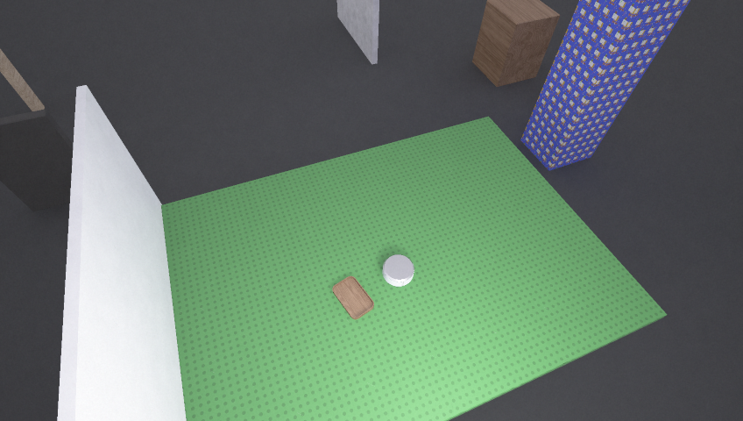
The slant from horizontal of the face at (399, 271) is 0 deg.
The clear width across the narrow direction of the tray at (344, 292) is 6.6 cm.
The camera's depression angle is 52 deg.
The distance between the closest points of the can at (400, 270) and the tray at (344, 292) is 6.4 cm.
